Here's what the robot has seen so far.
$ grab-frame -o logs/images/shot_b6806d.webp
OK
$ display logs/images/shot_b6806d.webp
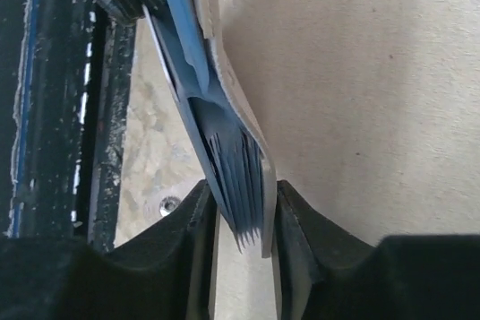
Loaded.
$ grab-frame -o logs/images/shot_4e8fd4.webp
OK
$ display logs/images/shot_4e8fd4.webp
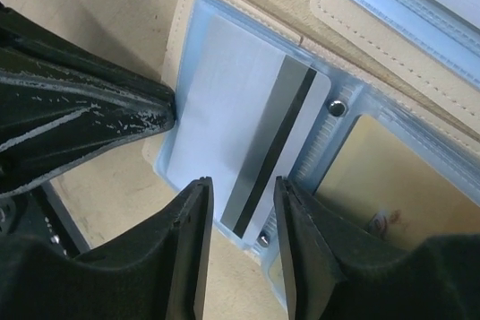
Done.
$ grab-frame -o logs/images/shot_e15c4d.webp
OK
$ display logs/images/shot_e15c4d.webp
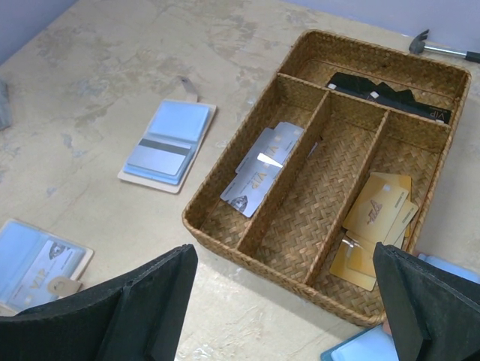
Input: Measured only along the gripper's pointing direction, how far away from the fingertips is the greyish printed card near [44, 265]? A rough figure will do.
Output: 0.17 metres
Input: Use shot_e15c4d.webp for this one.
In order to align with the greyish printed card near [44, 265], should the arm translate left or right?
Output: left
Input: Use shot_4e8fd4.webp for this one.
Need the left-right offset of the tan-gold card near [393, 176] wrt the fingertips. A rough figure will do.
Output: right: 0.05 metres
